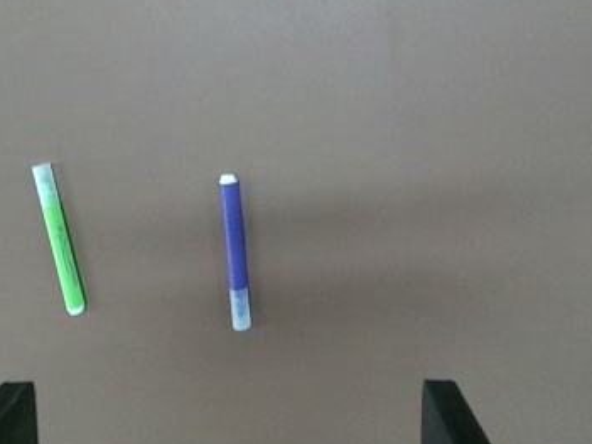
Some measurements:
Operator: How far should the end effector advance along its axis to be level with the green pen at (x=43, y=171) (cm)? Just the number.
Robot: 38.8
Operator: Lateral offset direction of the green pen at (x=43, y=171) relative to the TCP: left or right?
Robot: left
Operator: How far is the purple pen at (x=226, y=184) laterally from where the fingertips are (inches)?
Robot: left 1.1
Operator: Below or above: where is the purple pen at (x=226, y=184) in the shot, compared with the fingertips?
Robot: above
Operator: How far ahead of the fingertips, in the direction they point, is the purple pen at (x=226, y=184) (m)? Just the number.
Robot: 0.377
